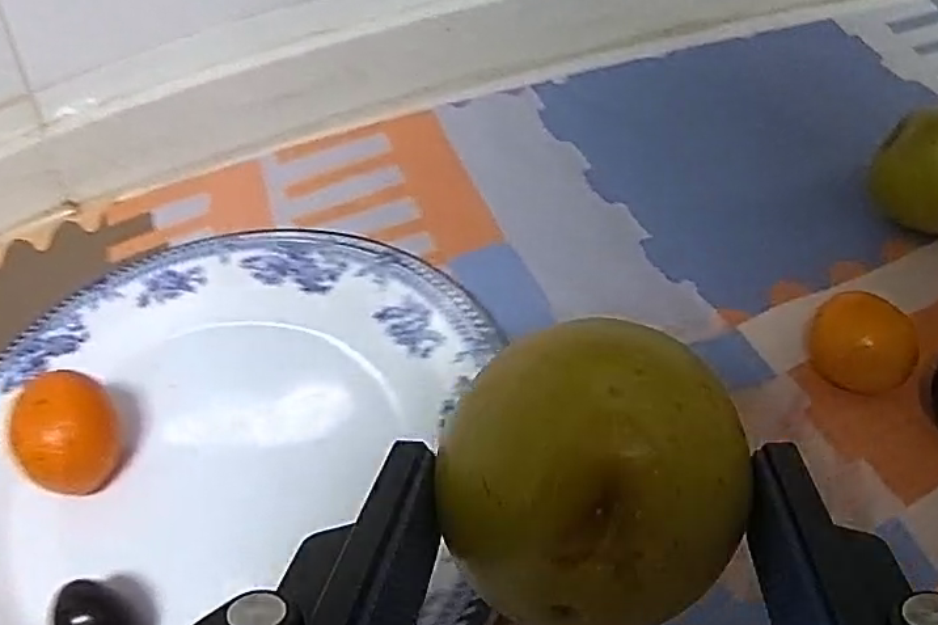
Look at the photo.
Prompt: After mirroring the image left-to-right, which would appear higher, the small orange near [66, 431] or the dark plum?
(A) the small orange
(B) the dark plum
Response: A

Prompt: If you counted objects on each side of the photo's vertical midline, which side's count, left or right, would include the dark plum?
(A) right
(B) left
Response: B

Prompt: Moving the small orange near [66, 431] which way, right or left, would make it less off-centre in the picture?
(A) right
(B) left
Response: A

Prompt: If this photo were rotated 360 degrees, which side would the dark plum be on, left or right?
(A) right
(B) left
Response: B

